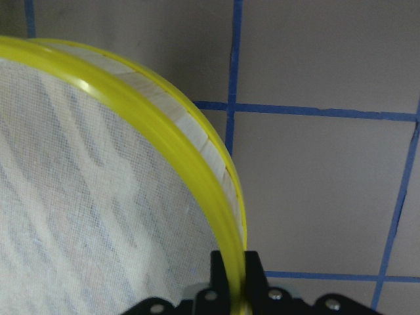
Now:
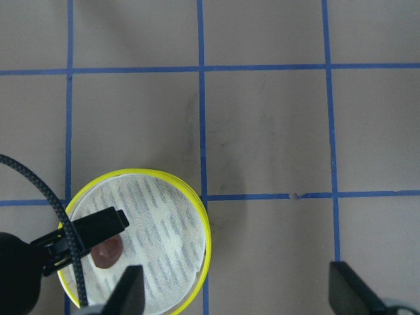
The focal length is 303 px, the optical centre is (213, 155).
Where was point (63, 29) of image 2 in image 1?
out of view
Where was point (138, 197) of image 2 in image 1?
out of view
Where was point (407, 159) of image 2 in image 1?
[350, 60]
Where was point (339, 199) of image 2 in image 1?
[237, 113]
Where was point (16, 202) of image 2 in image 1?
out of view
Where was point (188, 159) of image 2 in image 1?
[8, 33]
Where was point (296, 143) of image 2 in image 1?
[178, 19]
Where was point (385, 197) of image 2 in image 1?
[305, 116]
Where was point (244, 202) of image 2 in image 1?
hidden
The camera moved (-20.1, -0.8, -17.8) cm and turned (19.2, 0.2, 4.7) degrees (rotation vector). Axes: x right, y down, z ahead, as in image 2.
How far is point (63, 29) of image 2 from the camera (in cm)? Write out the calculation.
In image 1: out of view, so can't triangulate
Depth ≈ 56.2 cm
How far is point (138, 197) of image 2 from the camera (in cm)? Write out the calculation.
In image 1: out of view, so can't triangulate
Depth ≈ 46.3 cm
